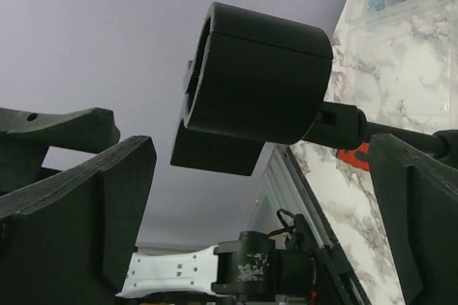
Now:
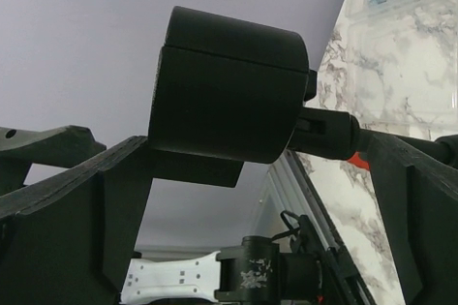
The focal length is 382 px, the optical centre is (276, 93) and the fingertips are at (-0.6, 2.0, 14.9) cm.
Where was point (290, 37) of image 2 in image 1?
[315, 30]
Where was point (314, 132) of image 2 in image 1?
[325, 122]
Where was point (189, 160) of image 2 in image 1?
[212, 146]
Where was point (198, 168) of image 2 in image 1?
[218, 157]
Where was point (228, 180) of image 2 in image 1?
[243, 169]
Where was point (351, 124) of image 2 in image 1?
[359, 116]
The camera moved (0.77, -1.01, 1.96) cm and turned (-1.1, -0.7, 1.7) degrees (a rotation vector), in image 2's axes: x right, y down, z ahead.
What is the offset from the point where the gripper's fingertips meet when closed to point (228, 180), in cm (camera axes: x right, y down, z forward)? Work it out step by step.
In image 1: (243, 169)
Lens distortion: small
Corrected for the turn = (243, 169) rotated by (1.1, 0.7, -1.7) degrees = (250, 162)
Disparity in x = 250 - 228 = 22 px
Pixels from centre = 250 - 276 = -26 px
Depth = (focal length · move right - pixels from centre · move ahead) / disparity = (382 · 0.77 - (-26) · 1.96) / 22 = (294.14 - (-50.96)) / 22 = 345.1 / 22 = 15.7 cm
Right of the camera = (x - centre x) · depth / focal length = (228 - 276) · 15.7 / 382 = -2.0 cm
Down from the camera = (y - centre y) · depth / focal length = (180 - 93) · 15.7 / 382 = 3.6 cm
Offset = (right, down, depth) - fingertips = (-2.0, 3.6, 15.7) - (-0.6, 2.0, 14.9) = (-1.4, 1.6, 0.8) cm
Between the fingers? maybe
